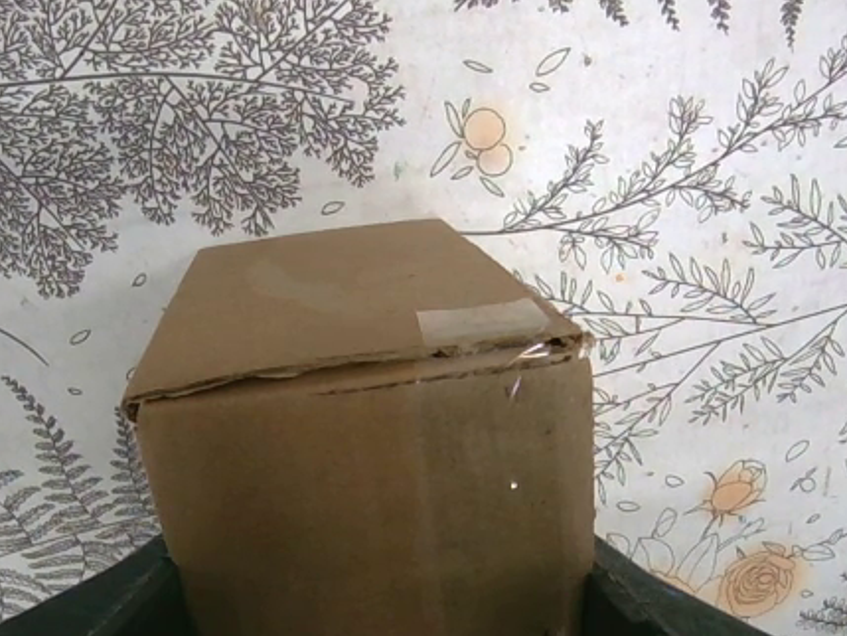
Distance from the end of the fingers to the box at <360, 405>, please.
It measures 5.3 cm.
